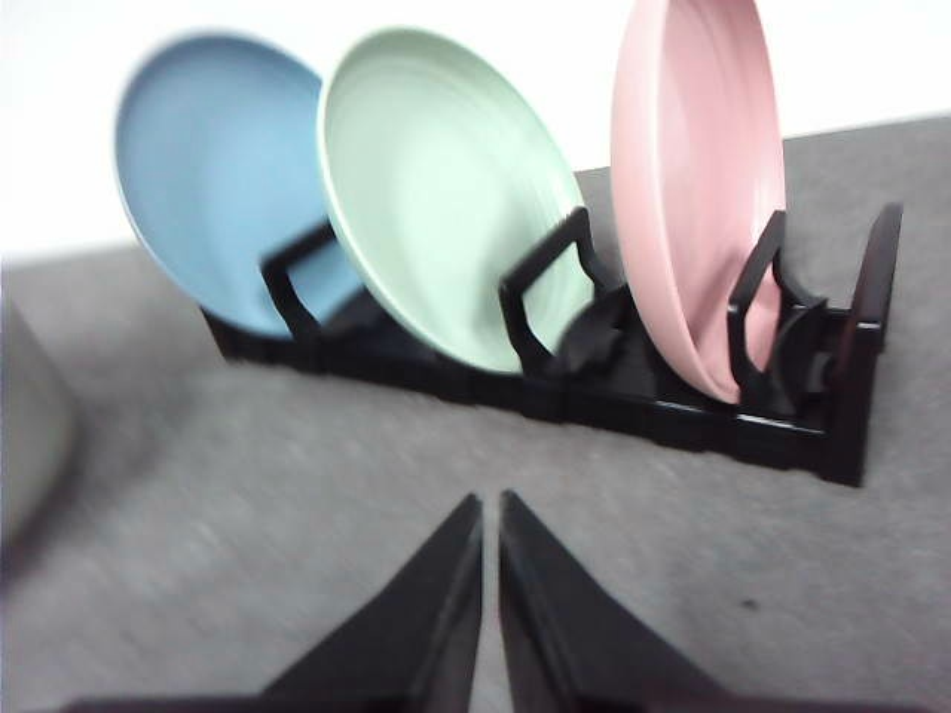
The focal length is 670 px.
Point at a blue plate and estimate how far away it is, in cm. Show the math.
Pixel: (210, 165)
Opposite edges: (220, 34), (220, 317)
Apparent size = 317 − 34 = 283 px
True size ≈ 18.7 cm
Distance = focal length × true size / apparent size = 670 × 18.7 / 283 = 44.3 cm
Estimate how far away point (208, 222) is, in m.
0.434
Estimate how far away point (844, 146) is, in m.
0.619
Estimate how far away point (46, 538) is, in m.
0.343
